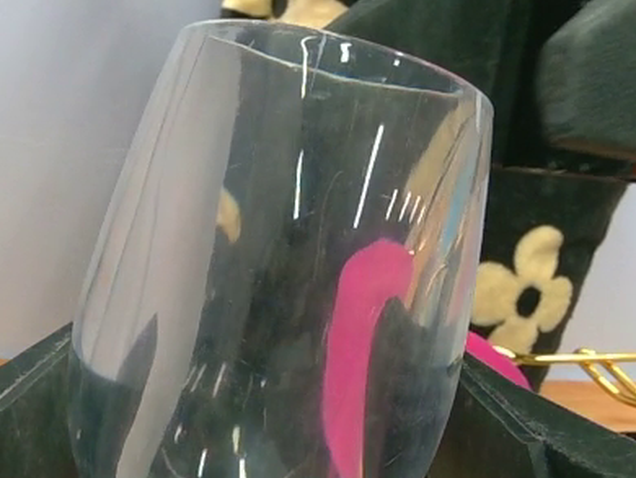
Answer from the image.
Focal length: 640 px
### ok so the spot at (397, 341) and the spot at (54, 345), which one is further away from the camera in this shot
The spot at (54, 345)

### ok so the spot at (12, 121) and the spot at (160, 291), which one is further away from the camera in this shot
The spot at (12, 121)

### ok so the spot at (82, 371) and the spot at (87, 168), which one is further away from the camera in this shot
The spot at (87, 168)

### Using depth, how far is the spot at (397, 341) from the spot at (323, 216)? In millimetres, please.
About 22 mm

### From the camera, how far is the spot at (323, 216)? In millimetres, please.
About 87 mm

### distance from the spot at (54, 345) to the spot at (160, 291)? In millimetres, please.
About 42 mm

